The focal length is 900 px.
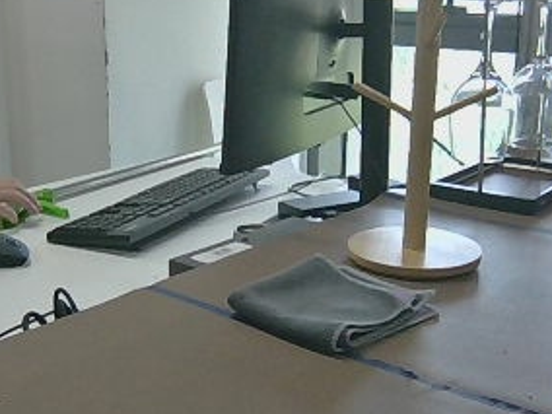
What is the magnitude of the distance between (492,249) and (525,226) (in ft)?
0.315

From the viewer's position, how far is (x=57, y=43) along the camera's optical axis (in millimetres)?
2432

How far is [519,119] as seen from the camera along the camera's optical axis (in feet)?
3.935

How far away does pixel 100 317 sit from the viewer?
0.718 m

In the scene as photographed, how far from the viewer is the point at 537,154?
1201 mm

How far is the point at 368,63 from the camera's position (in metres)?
1.226

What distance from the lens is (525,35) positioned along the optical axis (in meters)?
1.149

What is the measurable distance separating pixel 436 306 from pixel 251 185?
0.783 meters

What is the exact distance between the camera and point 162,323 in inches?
27.89

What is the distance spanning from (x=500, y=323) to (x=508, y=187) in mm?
402

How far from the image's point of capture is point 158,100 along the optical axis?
2.507m

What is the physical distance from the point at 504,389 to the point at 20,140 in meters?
2.203

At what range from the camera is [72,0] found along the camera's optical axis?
7.753 ft

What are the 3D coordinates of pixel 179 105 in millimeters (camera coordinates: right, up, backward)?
(-274, 288, -2571)

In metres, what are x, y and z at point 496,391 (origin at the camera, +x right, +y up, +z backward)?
(0.149, -0.125, -0.615)

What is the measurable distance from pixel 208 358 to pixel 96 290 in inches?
17.24

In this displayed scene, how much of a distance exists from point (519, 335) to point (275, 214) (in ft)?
2.264

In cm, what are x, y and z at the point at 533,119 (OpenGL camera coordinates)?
(33.4, 11.3, -119.6)
